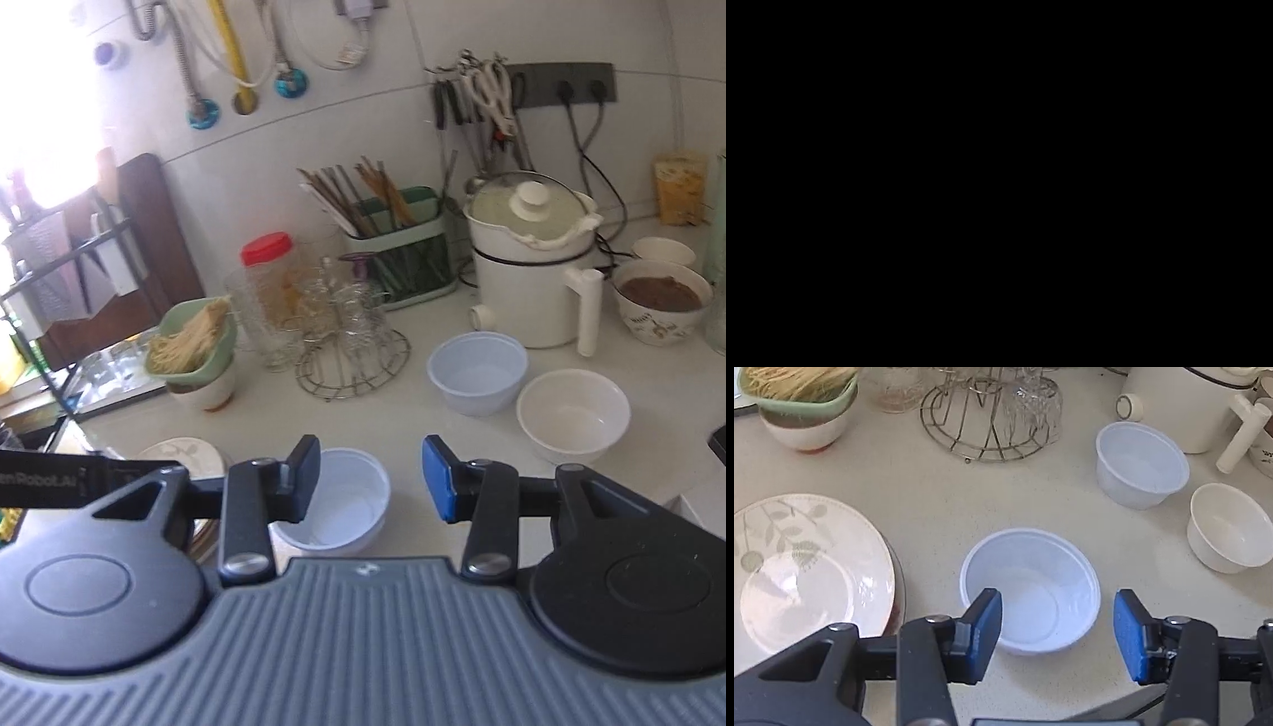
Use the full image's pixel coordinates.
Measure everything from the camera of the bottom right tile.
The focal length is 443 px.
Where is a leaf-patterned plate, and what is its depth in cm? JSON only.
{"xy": [791, 576], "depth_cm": 32.7}
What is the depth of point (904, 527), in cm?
41.4
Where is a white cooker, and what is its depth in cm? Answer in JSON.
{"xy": [1201, 373], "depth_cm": 50.6}
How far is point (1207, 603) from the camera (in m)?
0.446
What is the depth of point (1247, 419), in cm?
51.6
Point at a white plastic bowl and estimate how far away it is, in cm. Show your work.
Location: (1031, 591)
Edge pixels: (986, 537), (1077, 641)
Apparent span = sqrt((1077 - 986)^2 + (641 - 537)^2) = 138 px
True span ≈ 11.9 cm
Depth = focal length * true span / apparent span = 443 * 11.9 / 138 = 38.2 cm
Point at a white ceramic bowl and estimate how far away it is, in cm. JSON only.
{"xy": [1229, 525], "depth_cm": 52.1}
